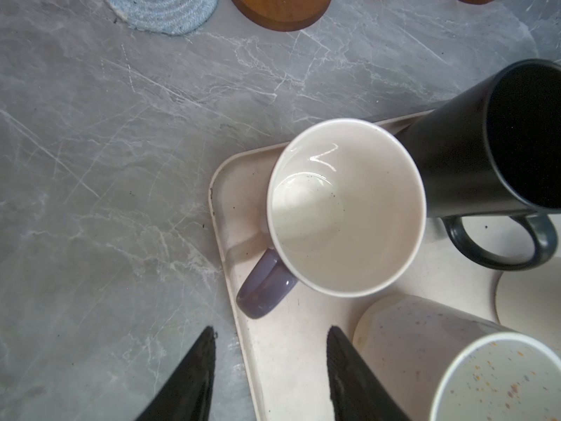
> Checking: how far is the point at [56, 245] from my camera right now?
0.177 meters.
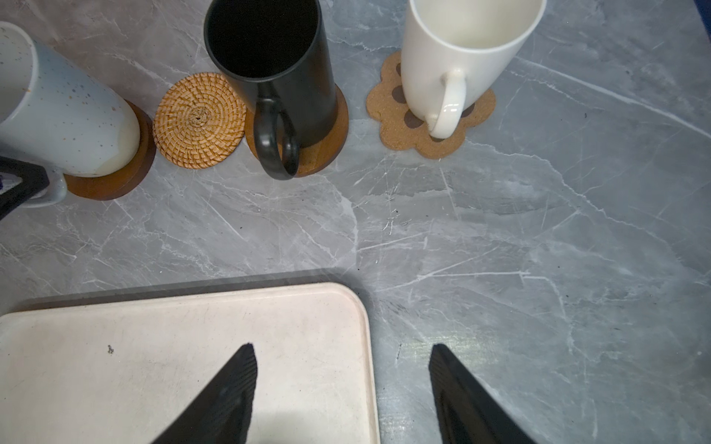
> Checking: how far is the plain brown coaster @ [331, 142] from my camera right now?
0.252 meters.
